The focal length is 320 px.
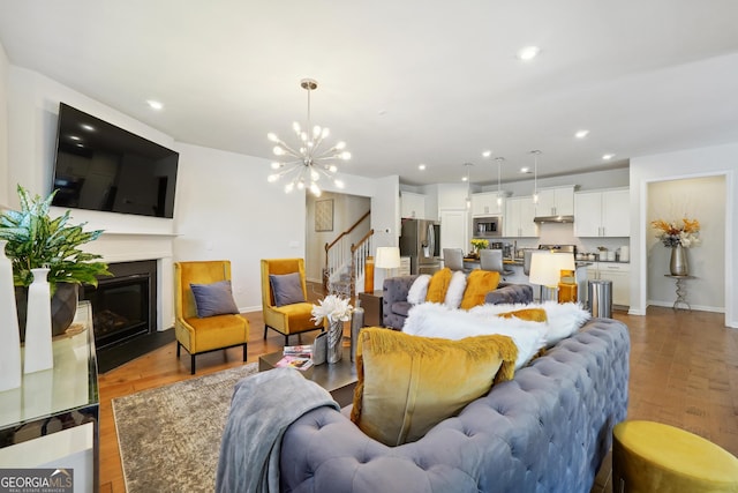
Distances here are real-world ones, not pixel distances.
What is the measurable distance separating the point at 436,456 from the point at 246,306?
525 cm

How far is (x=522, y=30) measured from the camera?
2195mm

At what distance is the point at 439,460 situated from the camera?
0.75 meters

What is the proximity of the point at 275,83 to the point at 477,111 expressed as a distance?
2.17 meters

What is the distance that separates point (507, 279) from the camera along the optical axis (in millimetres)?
6598

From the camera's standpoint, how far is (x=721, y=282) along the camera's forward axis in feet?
18.7

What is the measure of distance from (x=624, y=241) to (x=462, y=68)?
5.75 metres

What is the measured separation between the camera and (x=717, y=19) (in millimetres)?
2074

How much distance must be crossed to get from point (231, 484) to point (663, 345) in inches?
195

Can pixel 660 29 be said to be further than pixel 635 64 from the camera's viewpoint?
No

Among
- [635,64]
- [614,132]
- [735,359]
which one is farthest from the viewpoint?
[614,132]

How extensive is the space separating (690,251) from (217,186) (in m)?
8.46

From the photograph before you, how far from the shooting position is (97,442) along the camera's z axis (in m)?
0.91

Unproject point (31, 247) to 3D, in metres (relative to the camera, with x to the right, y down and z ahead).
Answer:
(-1.26, 0.00, 1.20)

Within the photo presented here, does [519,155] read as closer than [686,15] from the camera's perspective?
No

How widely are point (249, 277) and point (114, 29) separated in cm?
388

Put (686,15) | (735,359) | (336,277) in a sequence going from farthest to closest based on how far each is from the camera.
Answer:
(336,277) → (735,359) → (686,15)

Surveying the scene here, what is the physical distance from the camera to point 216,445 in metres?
1.99

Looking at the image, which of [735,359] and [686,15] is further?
[735,359]

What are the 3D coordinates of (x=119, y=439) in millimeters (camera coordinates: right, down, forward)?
(-1580, 1219, 2037)

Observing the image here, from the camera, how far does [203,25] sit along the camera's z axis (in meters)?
2.18

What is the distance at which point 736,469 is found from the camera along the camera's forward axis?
1221mm

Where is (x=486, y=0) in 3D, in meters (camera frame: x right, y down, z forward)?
(0.70, -1.46, 1.92)
